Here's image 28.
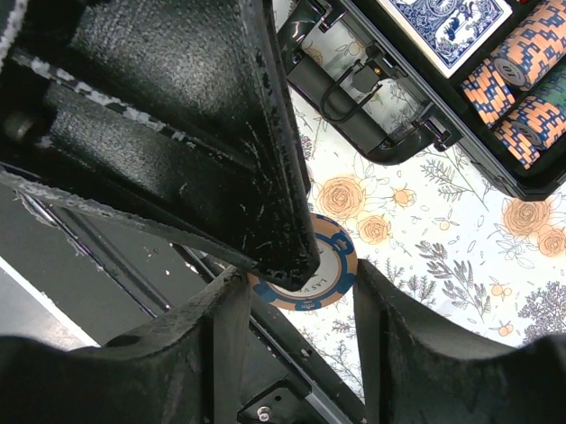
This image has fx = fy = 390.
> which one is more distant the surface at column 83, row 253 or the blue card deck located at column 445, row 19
It would be the surface at column 83, row 253.
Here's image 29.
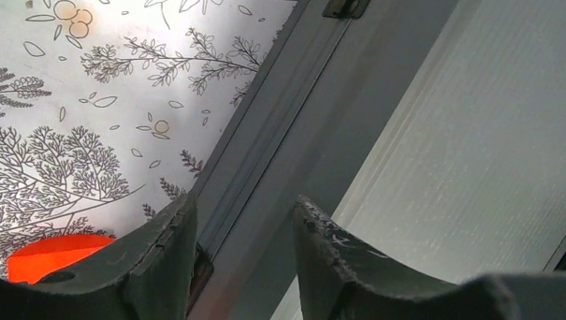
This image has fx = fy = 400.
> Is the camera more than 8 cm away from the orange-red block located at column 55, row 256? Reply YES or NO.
YES
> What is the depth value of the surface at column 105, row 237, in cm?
Somewhere near 21.1 cm.
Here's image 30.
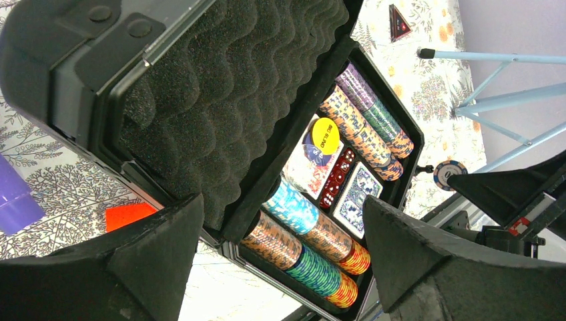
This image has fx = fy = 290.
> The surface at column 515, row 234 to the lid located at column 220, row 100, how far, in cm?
roughly 32.5 cm
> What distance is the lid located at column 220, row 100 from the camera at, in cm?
Maybe 19.1 cm.
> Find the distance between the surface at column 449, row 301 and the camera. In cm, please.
Maybe 6.9 cm.
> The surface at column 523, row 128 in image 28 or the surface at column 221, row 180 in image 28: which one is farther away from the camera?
Farther: the surface at column 523, row 128 in image 28
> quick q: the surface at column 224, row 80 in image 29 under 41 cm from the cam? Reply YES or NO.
YES
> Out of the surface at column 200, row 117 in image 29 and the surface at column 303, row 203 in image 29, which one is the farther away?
The surface at column 200, row 117 in image 29, it's more distant.
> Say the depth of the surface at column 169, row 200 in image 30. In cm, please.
Around 16.1 cm.
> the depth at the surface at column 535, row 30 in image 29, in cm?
Close to 17.6 cm.
